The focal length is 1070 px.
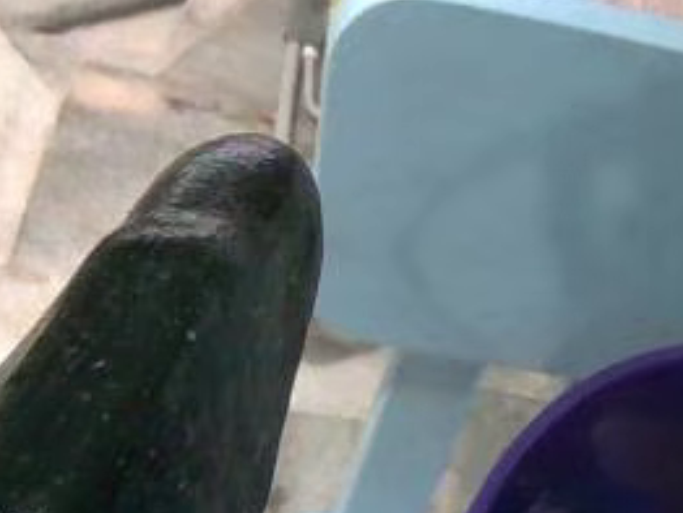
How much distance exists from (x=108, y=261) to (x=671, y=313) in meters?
0.438

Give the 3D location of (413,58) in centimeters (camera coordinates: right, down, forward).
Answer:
(2.7, -7.6, 40.5)

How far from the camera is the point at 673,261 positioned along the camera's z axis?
46.2 centimetres

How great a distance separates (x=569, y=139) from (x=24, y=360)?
37.1 centimetres

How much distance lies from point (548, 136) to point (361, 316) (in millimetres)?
127

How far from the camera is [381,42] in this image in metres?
0.402

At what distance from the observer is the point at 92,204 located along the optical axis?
108.0 centimetres

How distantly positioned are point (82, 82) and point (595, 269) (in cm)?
82.6

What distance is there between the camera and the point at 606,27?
392 mm

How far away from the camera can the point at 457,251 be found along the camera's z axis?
0.466 meters

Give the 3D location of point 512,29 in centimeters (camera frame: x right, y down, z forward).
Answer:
(6.4, -8.6, 39.4)

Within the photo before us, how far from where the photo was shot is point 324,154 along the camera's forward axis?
0.439 m

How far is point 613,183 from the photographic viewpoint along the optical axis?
436mm

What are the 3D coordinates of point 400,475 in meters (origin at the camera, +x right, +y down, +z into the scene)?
(0.034, 0.119, 0.610)

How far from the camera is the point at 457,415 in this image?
22.17 inches

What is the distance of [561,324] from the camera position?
49.2 cm

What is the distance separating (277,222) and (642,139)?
1.172 ft
